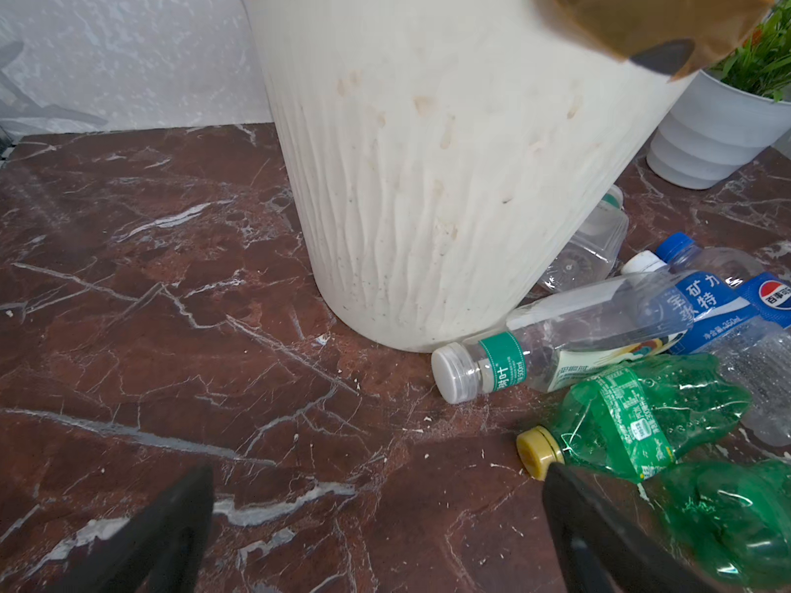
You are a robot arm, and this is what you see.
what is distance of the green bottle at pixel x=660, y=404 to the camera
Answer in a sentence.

The green bottle at pixel x=660, y=404 is at a depth of 235mm.

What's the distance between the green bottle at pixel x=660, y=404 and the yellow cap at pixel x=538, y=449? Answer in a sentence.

A string stretched from the green bottle at pixel x=660, y=404 to the yellow cap at pixel x=538, y=449 would measure 96mm.

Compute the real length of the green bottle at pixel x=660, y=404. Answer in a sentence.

Physically, the green bottle at pixel x=660, y=404 is about 149mm in length.

